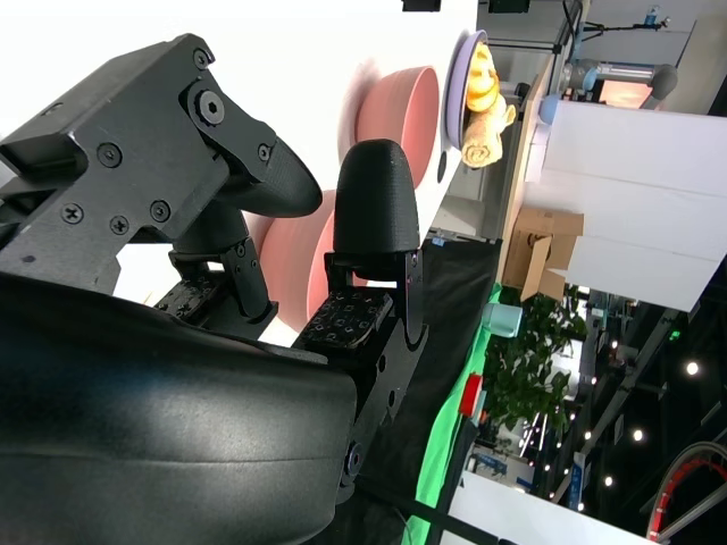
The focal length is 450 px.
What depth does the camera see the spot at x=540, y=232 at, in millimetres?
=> Roughly 2061 millimetres.
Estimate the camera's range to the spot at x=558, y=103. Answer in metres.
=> Roughly 1.798 metres.
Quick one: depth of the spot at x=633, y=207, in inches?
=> Roughly 79.2 inches.
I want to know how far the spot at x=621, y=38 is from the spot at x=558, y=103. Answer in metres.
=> Roughly 2.640 metres.
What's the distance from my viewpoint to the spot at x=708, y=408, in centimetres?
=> Roughly 427.0 centimetres.
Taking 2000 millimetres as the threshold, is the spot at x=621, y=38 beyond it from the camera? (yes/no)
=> Yes.
